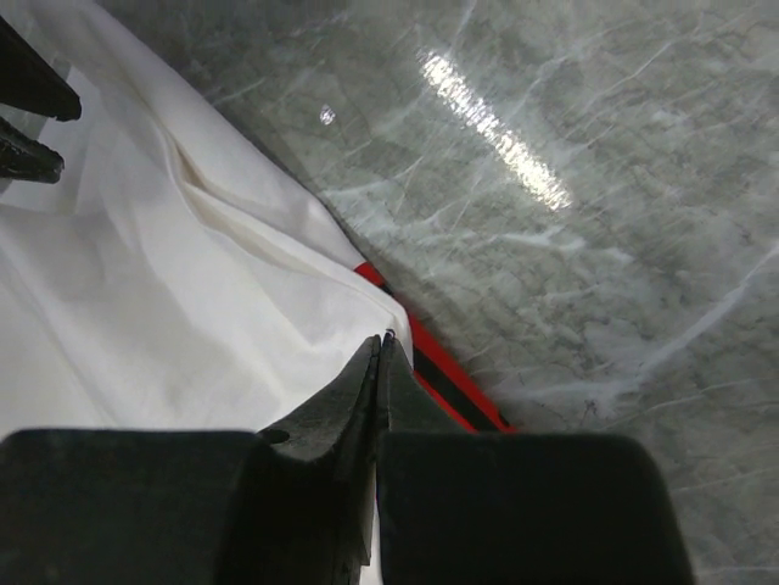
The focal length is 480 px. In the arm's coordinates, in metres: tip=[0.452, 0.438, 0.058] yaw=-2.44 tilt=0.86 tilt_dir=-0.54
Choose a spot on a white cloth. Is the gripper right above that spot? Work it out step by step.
White cloth: at (183, 291)
Where the gripper would land: (412, 335)
Error right in the image ~ -0.105 m
Error up in the image ~ 0.012 m
Image right, in the arm's axes = (cos(yaw), sin(yaw)) = (cos(-2.44), sin(-2.44)) = (-0.764, -0.645)
Image up, in the arm's axes = (-sin(yaw), cos(yaw)) = (0.645, -0.764)
Move = error right * image right + error up * image up = -0.105 * (-0.764, -0.645) + 0.012 * (0.645, -0.764) = (0.088, 0.059) m
New position = tip + move = (0.452, 0.438) + (0.088, 0.059) = (0.540, 0.497) m
Length of the move = sqrt(0.088**2 + 0.059**2) = 0.106 m
Lined up (within 0.02 m)? 0.106 >= 0.02, so no
